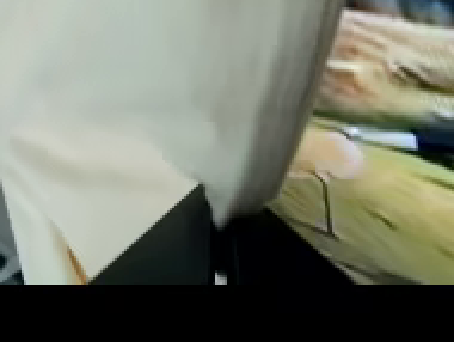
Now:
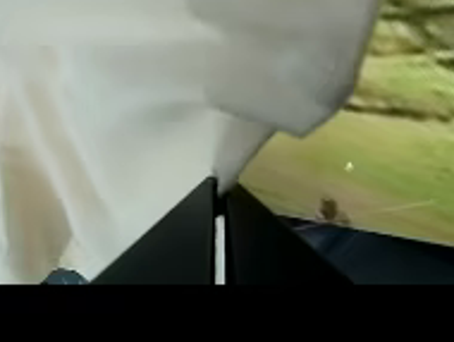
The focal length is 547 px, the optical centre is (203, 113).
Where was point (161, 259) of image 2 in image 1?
on the gripper
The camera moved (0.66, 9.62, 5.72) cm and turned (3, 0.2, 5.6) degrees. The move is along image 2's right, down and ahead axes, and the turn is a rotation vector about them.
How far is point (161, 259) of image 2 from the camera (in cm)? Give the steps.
Match in image 1: it moves with the camera, so can't triangulate
Depth by eye: about 11.2 cm
